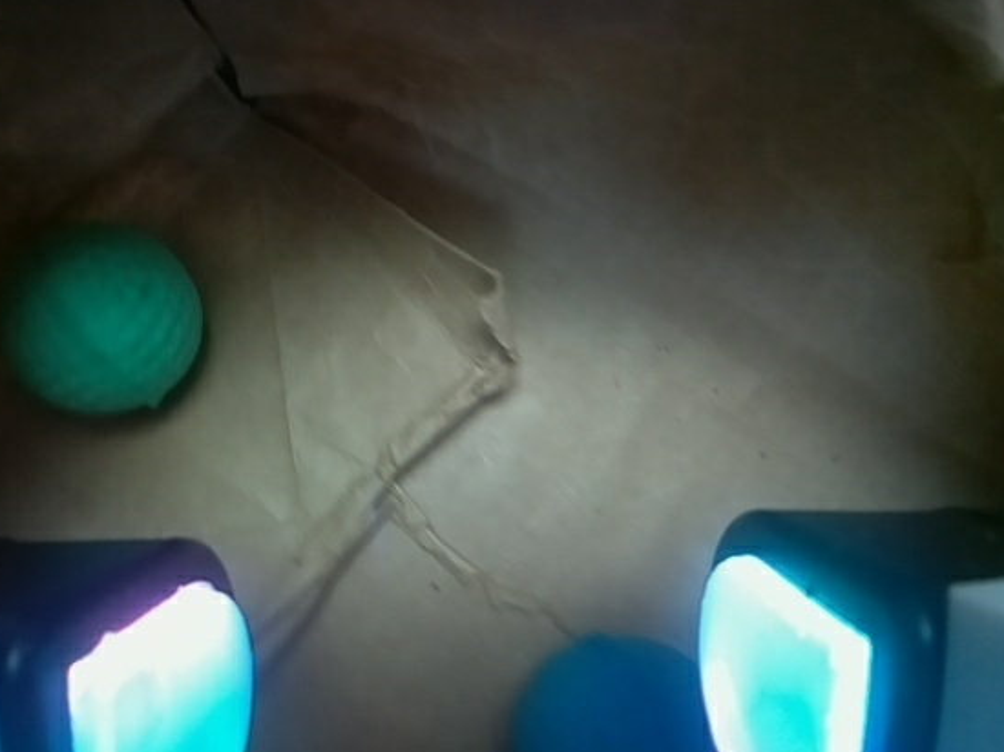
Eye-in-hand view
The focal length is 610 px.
2 cm: is the green ball seen at column 103, row 322 wider than that?
Options: No | Yes
Yes

What distance is the green ball seen at column 103, row 322 from the camera at?
Options: 5.5 cm | 11.3 cm
11.3 cm

The blue ball seen at column 606, row 716 is how far from the camera?
Options: 11.6 cm | 20.4 cm
11.6 cm

